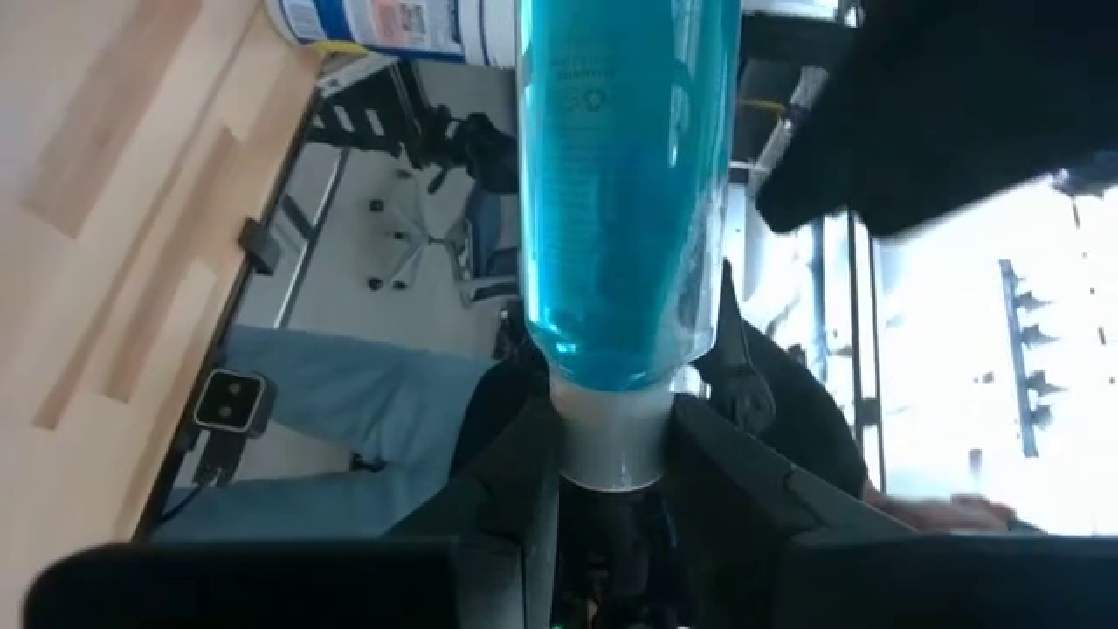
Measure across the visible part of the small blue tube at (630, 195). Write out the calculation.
Real span ≈ 3.2 cm
Opposite edges: (521, 195), (725, 195)
Span in the image = 725 − 521 = 204 px
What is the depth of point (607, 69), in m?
0.077
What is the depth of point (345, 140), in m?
0.782
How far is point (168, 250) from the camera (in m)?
0.385
